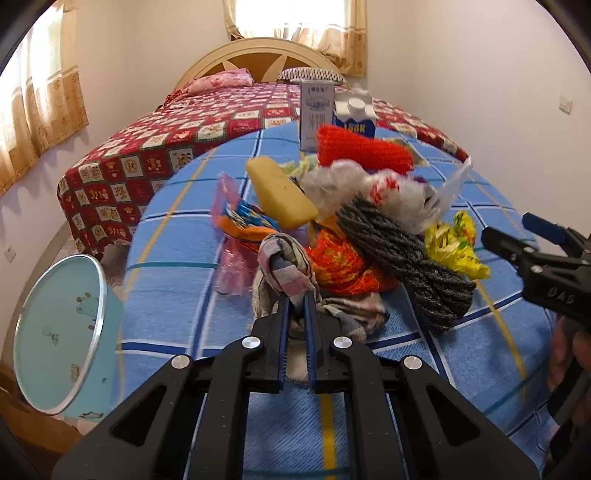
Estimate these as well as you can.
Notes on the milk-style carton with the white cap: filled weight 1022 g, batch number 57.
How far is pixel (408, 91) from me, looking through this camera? 186.2 cm
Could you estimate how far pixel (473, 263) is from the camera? 14.2 cm
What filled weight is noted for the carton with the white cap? 1022 g
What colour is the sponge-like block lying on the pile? It is yellow.
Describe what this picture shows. A gripper reaches towards a pile of cloths, plastic bags, a sponge-like block and cartons on a blue checked cloth, with a bed and curtained windows behind and a light blue tub to the left.
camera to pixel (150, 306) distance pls 14.3 cm
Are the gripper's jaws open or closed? The jaws are slightly open, with a narrow gap between them.
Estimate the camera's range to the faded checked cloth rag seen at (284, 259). 12.7 cm
